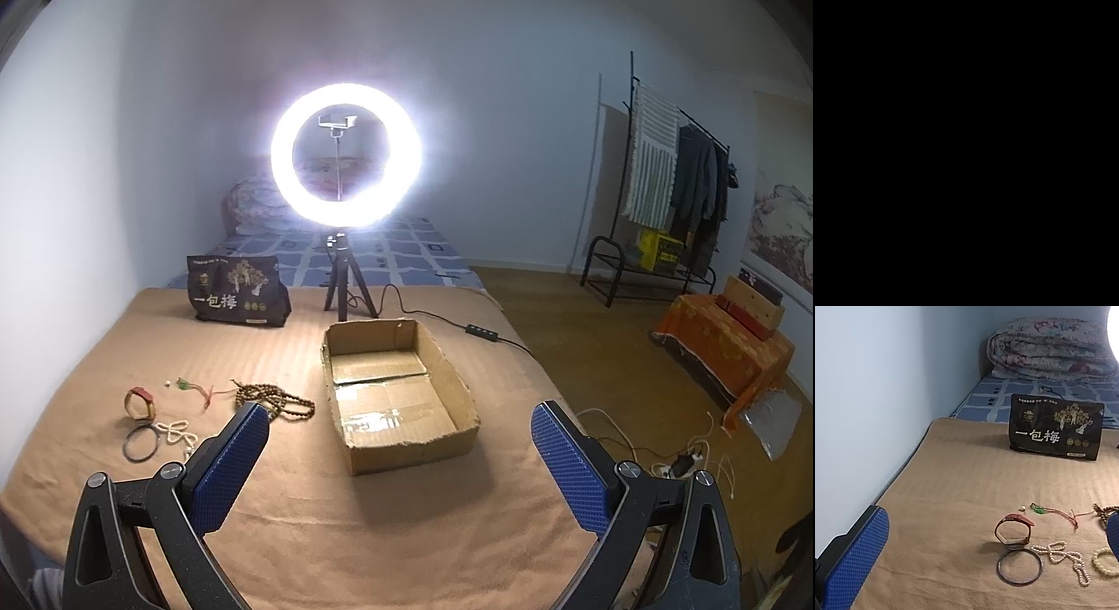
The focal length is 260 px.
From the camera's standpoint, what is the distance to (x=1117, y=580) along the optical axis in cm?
32.4

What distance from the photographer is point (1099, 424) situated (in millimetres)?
576

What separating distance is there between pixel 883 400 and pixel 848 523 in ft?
0.875

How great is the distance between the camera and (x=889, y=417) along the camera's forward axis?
0.581 metres

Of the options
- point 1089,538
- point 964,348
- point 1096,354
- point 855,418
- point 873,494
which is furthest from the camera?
point 1096,354

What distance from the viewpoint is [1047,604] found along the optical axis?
318 mm

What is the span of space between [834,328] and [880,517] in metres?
0.393

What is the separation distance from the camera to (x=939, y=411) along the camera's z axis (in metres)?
0.867

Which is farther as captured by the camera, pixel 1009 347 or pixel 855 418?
pixel 1009 347

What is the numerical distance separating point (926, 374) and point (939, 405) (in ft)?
0.489

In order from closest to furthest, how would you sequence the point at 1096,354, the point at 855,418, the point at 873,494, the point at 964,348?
the point at 855,418 → the point at 873,494 → the point at 964,348 → the point at 1096,354

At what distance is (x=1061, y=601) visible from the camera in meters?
0.319

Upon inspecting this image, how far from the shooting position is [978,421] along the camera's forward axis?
824 mm

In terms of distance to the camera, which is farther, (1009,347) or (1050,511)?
(1009,347)

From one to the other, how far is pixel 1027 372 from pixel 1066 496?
3.098 feet

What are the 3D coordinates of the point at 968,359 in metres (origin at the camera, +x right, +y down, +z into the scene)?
(0.000, -0.436, 1.108)

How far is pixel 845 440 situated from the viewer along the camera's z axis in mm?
441

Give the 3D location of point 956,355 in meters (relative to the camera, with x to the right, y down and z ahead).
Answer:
(-0.045, -0.394, 0.960)

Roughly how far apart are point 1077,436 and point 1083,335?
804 mm

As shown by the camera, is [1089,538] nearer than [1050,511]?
Yes

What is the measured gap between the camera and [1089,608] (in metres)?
0.298

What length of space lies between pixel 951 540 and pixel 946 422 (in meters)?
0.448

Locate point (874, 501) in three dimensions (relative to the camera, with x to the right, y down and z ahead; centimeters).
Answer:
(-20.2, 9.6, 54.5)
